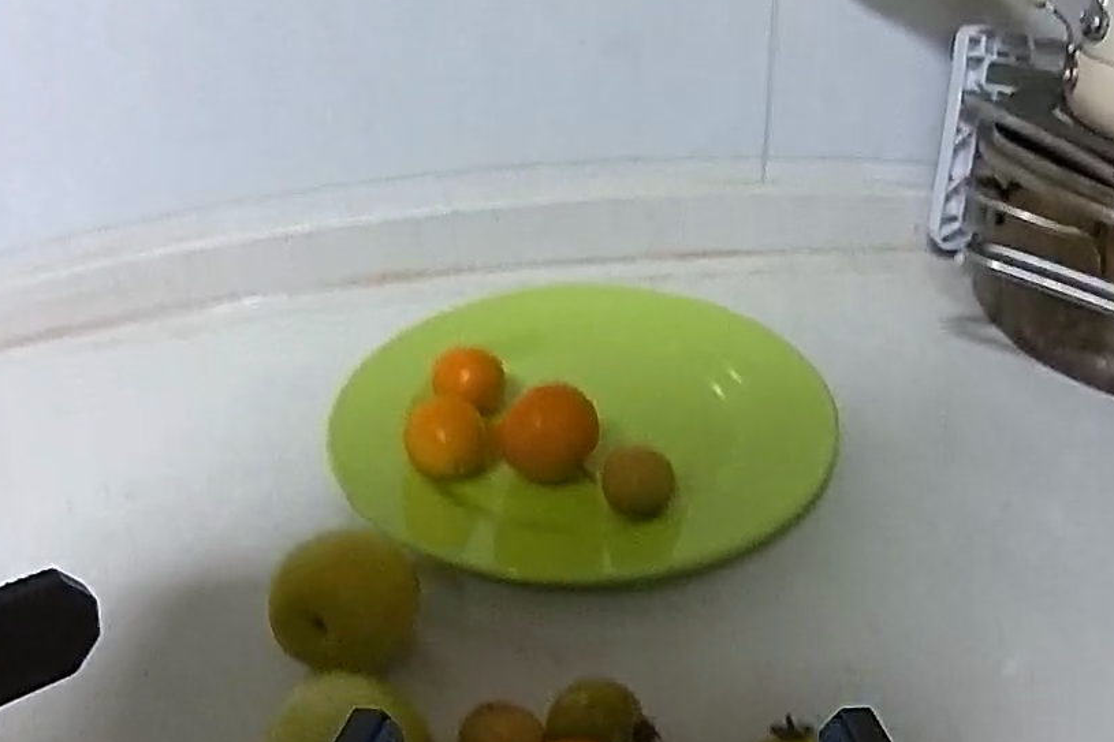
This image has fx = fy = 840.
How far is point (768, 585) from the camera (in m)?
0.308
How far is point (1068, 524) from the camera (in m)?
0.333
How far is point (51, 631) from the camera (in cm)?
10.6
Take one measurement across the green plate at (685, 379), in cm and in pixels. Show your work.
True size ~ 21.9 cm
Edge pixels: (328, 435), (838, 435)
Size in the image = 838 - 328 = 510 px
